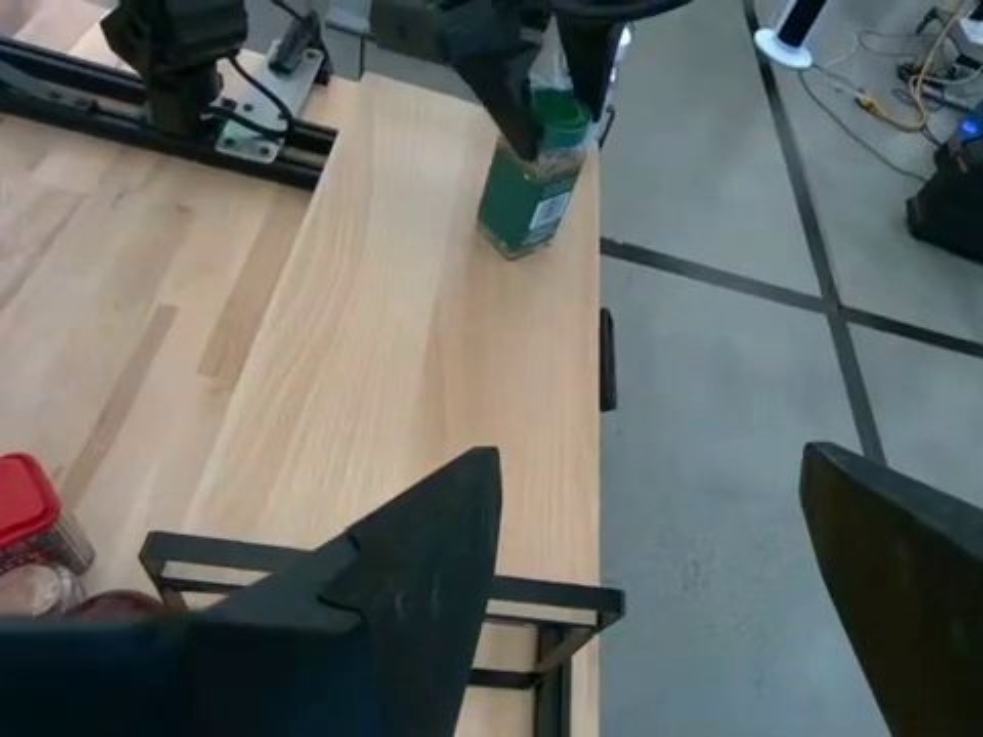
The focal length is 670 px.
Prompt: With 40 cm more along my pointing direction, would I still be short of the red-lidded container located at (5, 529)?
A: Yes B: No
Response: B: No

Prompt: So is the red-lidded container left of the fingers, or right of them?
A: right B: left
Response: B: left

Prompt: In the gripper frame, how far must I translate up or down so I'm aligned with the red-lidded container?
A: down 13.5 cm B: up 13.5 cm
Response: A: down 13.5 cm

